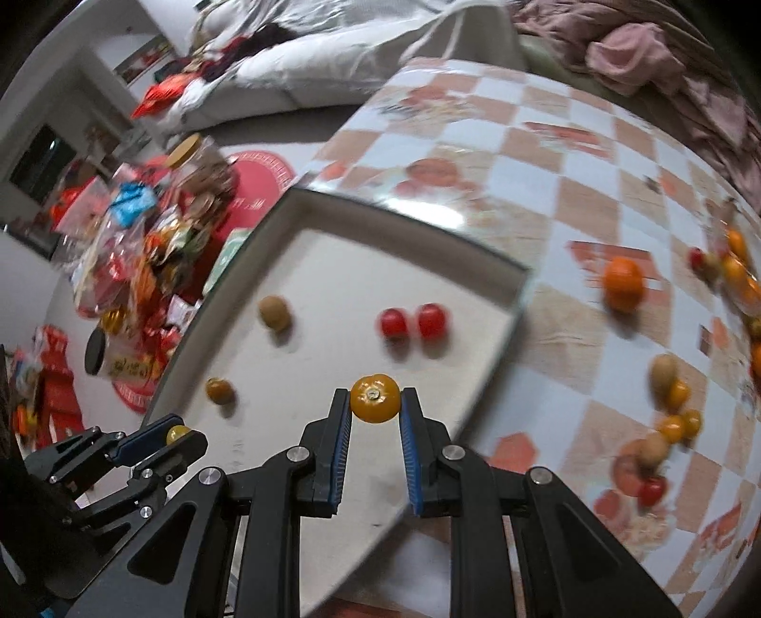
Q1. If detections are sorted by top-left-origin y in descending order, which comes first, the yellow tomato at (x=376, y=398) or the tangerine at (x=622, y=277)? Return JSON.
A1. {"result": "the yellow tomato"}

Q2. Would the red tomato at (x=432, y=318) need a longer hook than the yellow tomato at (x=376, y=398) to pull it in to the camera? Return JSON.
A2. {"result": "yes"}

Q3. Hit the tangerine at (x=622, y=277) from its left side, as seen in the image: would it move toward the picture's middle? Return JSON.
A3. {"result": "no"}

Q4. For a person standing opposite the camera and facing it, which side of the red tomato at (x=432, y=318) is the tangerine at (x=622, y=277) on from their point of view, left or right? Return JSON.
A4. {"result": "left"}

